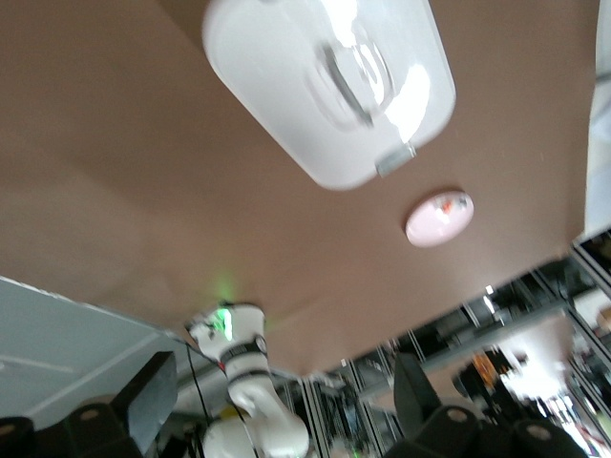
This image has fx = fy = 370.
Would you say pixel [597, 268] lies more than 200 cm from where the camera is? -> no
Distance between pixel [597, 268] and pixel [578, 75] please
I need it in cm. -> 77.0 cm
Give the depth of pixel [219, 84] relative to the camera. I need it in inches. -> 22.7 in
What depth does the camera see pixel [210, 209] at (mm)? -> 756 mm
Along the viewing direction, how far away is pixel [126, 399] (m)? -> 0.115 m
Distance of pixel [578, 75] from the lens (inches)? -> 29.3 in
